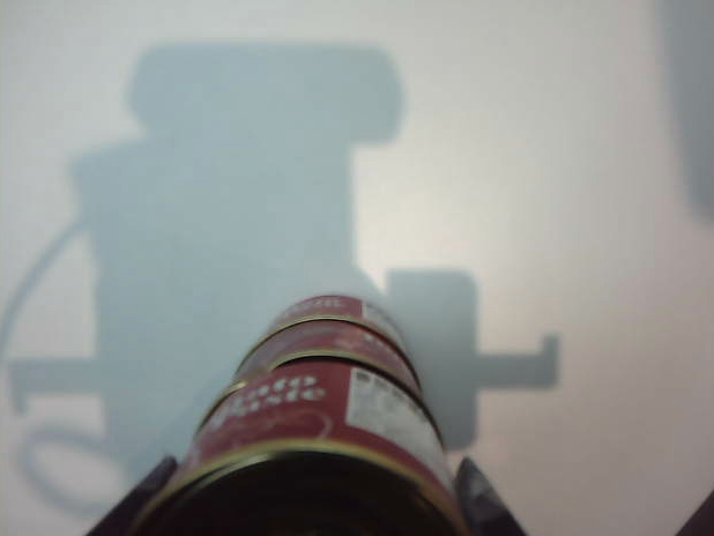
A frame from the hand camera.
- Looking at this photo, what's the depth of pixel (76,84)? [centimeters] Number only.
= 17
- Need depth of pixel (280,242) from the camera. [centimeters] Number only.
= 17
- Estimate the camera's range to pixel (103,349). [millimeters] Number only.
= 180
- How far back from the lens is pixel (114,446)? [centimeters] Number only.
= 18
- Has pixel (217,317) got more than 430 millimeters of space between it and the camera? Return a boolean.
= False
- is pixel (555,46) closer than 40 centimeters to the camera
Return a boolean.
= True
